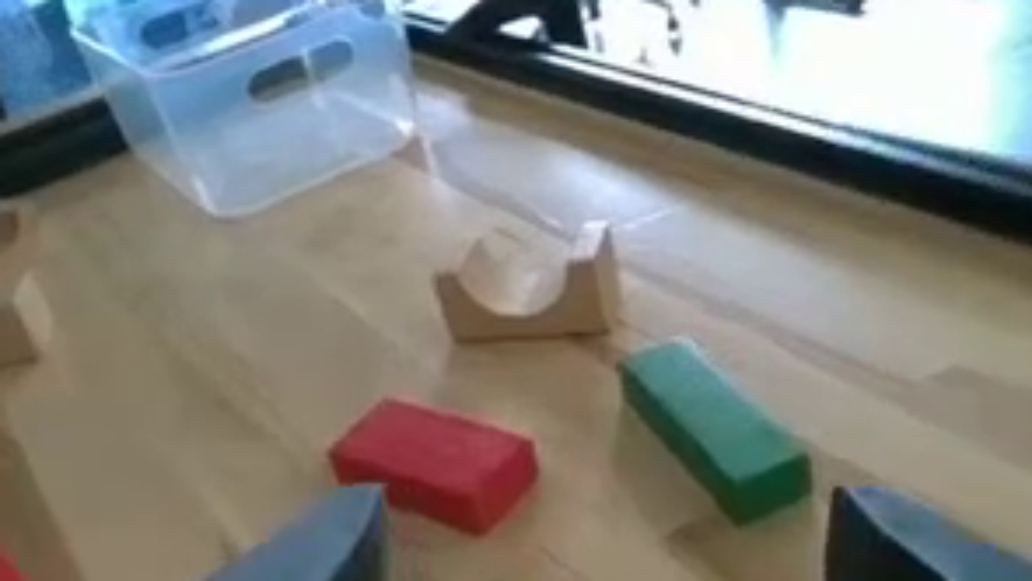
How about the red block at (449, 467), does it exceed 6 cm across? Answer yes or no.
No
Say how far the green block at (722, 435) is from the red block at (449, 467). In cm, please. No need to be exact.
8 cm
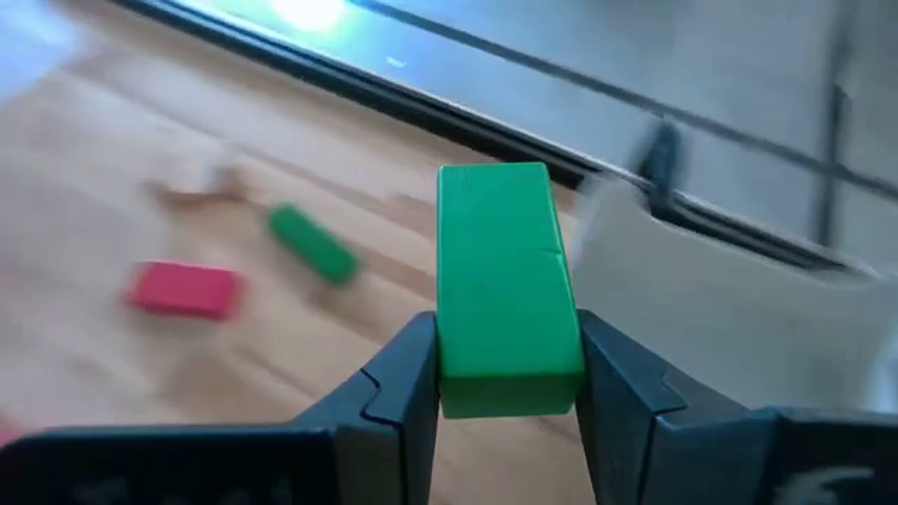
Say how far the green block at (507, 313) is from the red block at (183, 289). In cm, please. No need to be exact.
27 cm
